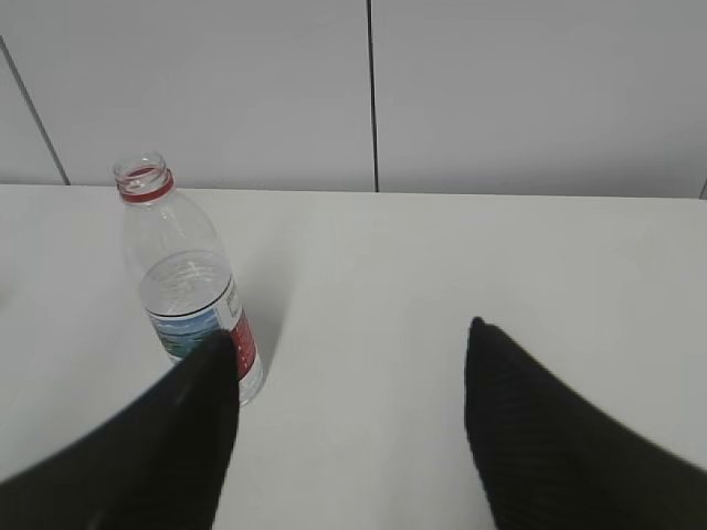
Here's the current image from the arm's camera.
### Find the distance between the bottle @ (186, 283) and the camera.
35.4 cm

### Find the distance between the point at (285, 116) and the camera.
60.7 cm

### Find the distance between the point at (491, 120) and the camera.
58.8 cm

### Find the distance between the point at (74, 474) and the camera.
7.0 cm

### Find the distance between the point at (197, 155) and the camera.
65.5 cm

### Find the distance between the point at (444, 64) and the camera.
54.9 cm

